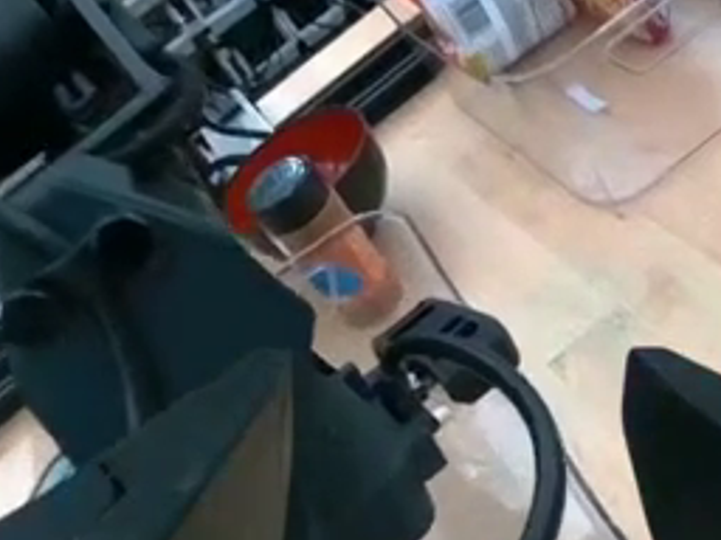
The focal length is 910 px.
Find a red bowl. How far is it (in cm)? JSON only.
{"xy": [328, 136], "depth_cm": 62.8}
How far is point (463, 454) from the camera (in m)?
0.44
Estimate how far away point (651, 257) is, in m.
0.46
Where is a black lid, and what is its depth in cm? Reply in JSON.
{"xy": [285, 198], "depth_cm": 49.7}
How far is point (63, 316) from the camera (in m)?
0.19
